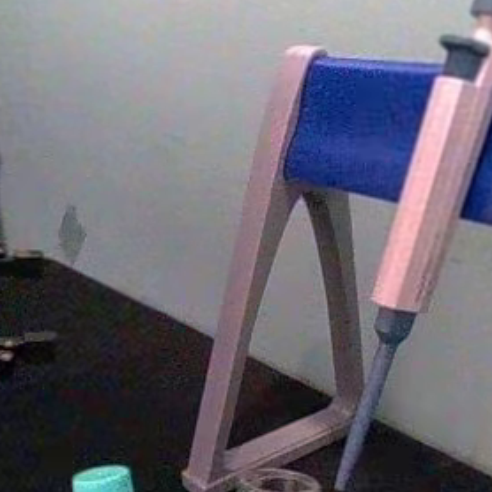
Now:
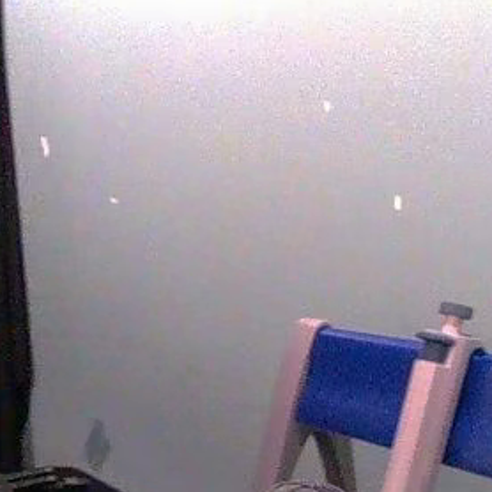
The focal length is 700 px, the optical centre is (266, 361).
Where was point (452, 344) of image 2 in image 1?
[486, 53]
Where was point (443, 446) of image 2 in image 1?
[464, 193]
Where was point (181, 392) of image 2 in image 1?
[157, 166]
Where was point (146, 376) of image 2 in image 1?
[118, 149]
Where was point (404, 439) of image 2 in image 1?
[416, 183]
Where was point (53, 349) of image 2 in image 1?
[16, 125]
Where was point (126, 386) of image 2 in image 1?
[97, 163]
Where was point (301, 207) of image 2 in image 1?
out of view
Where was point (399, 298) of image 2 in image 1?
[413, 29]
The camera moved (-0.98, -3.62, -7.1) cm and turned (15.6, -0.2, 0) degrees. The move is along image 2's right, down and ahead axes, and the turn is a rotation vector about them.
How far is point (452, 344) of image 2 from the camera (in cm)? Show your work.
Same point in image 1: (486, 53)
Lens distortion: small
Corrected for the turn = (486, 53) rotated by (-15.6, 0.2, 0) degrees = (472, 261)
Parallax in y = 261 - 344 = -83 px
Pixels from centre = 261 - 361 = -100 px
Depth = (focal length * move down - pixels from centre * move ahead) / parallax = (700 * (-3.62) - (-100) * (-7.1)) / (-83) = (-2534 - 710) / (-83) = -3244 / (-83) = 39.1 cm
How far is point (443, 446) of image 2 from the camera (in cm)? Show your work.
Same point in image 1: (464, 193)
Lens distortion: small
Corrected for the turn = (464, 193) rotated by (-15.6, 0.2, 0) degrees = (461, 387)
Parallax in y = 387 - 446 = -59 px
Pixels from centre = 387 - 361 = 26 px
Depth = (focal length * move down - pixels from centre * move ahead) / parallax = (700 * (-3.62) - 26 * (-7.1)) / (-59) = (-2534 - (-184.6)) / (-59) = -2349.4 / (-59) = 39.8 cm
